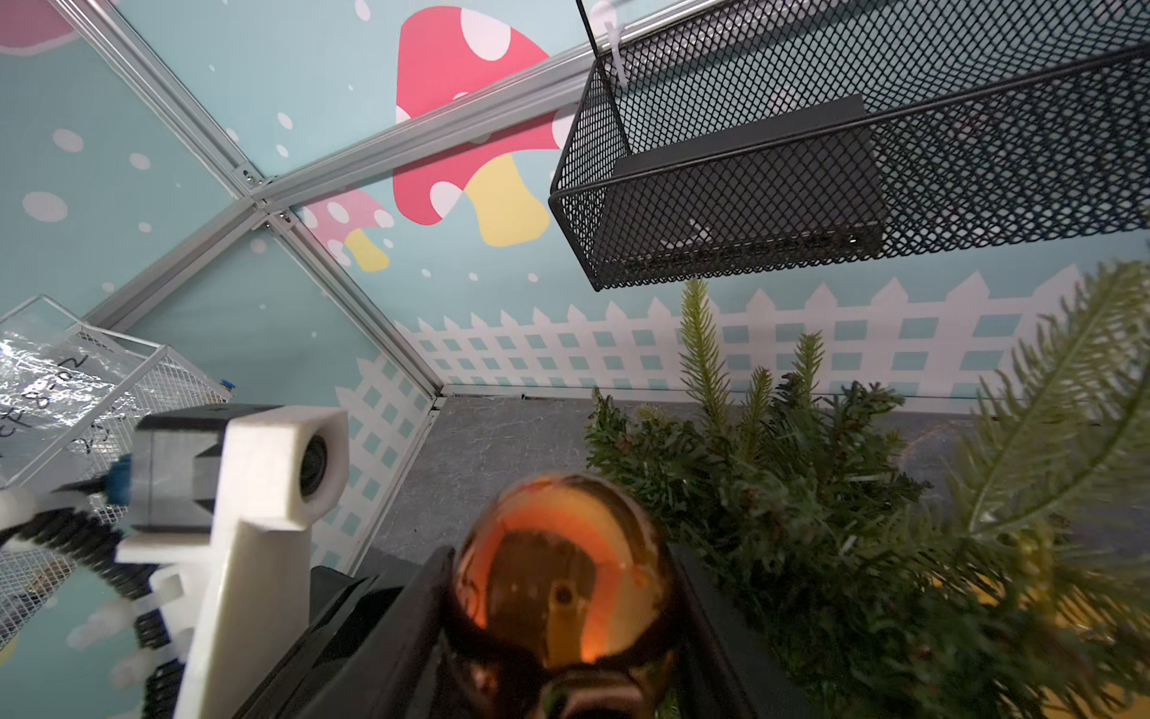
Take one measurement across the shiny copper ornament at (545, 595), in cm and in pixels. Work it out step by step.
True span ≈ 4.2 cm
Endpoints: (450, 597), (675, 594)
Apparent span = sqrt((675 - 450)^2 + (597 - 594)^2) = 225 px
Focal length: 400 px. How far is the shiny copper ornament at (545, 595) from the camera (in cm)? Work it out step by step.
Distance = focal length * true span / apparent span = 400 * 4.2 / 225 = 7.5 cm
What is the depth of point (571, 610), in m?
0.069
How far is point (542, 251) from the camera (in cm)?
51.9
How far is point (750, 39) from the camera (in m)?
0.284
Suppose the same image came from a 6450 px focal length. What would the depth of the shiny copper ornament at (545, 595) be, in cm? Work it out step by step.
Distance = focal length * true span / apparent span = 6450 * 4.2 / 225 = 120.4 cm
